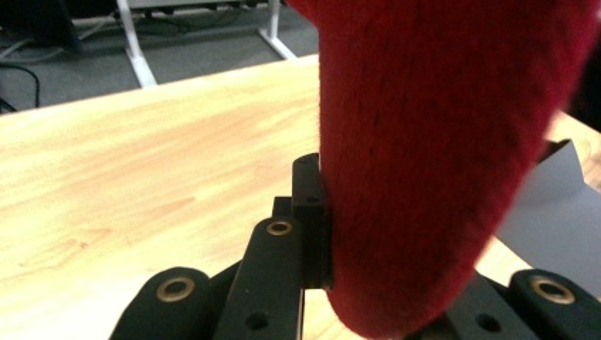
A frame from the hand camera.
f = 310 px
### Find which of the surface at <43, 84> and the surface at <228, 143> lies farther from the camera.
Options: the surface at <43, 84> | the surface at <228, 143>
the surface at <43, 84>

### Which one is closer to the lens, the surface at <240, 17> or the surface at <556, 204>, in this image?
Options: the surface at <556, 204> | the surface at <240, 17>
the surface at <556, 204>

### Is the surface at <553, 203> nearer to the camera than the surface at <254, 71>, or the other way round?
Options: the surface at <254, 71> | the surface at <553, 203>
the surface at <553, 203>

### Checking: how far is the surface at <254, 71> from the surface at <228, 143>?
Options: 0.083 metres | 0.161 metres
0.161 metres

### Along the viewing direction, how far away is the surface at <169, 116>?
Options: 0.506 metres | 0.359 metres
0.359 metres

